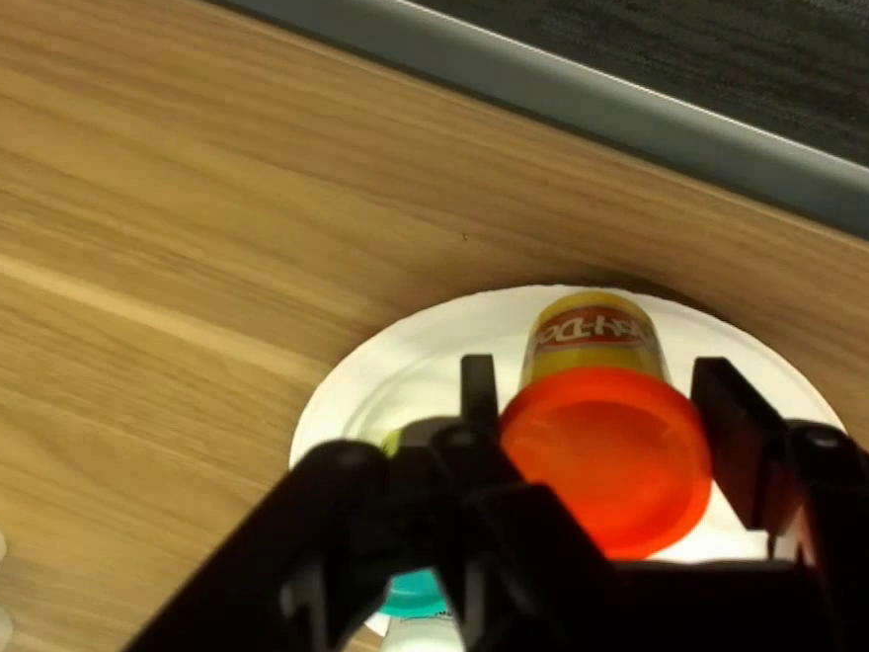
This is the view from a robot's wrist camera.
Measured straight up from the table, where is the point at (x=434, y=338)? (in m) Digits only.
0.017

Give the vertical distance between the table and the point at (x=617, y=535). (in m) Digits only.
0.103

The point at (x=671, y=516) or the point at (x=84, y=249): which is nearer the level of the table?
point at (x=84, y=249)

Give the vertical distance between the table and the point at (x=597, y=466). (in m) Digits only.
0.100

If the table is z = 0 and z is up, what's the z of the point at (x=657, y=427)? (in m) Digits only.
0.098

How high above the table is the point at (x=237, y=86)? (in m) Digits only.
0.000

